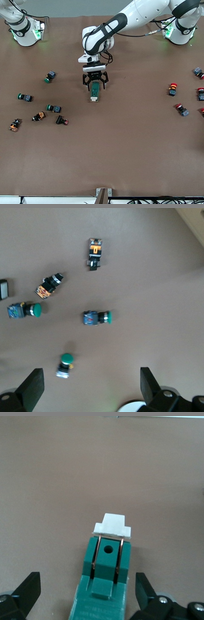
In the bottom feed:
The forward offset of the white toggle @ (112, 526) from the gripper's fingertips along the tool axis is 9 mm.
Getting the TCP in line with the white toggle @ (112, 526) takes 25 mm right and 55 mm up.
